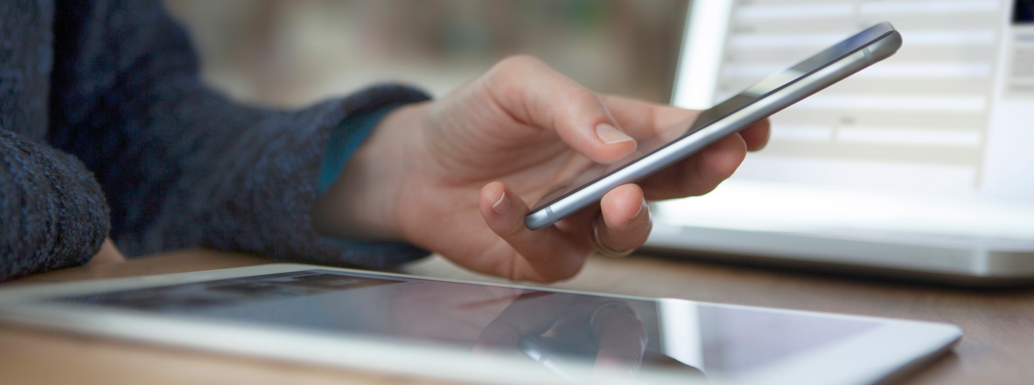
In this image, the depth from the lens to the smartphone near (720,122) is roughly 27.9 cm.
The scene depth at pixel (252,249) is 40.4 cm.
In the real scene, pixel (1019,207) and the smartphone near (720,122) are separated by 21.6 cm, point to point.
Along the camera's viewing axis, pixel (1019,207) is 41.0 cm out.
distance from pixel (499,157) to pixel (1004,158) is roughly 23.7 cm
